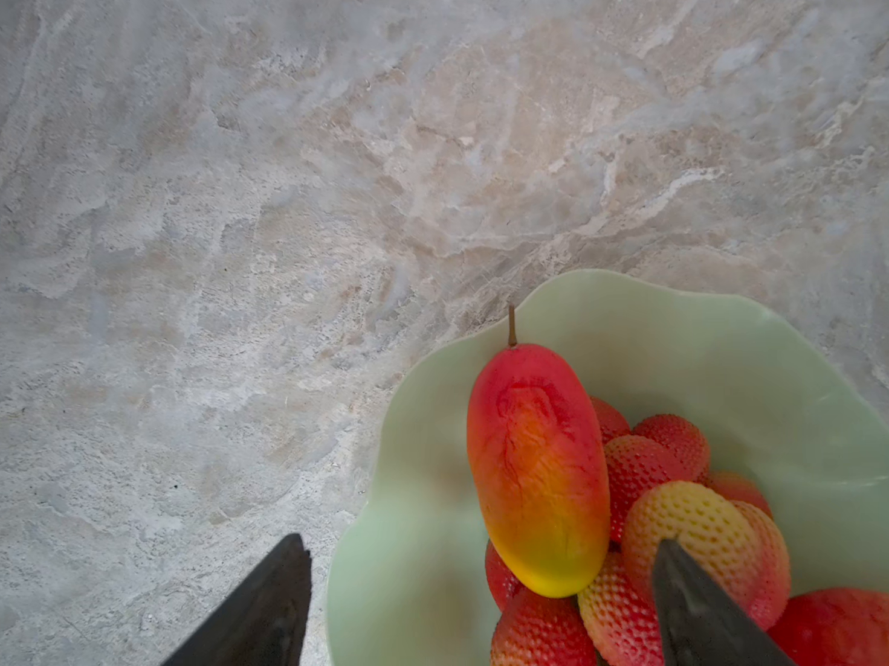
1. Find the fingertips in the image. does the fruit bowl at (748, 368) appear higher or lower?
higher
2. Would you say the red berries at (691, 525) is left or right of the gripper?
right
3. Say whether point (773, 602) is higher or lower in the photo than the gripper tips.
lower
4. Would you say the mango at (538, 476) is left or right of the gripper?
right
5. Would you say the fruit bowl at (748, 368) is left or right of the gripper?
right
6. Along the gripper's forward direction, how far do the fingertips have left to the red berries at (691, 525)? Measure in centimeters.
about 1.8 centimeters
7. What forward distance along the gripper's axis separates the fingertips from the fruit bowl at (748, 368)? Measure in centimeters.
about 8.2 centimeters
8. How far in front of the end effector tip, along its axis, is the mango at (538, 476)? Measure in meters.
about 0.027 meters
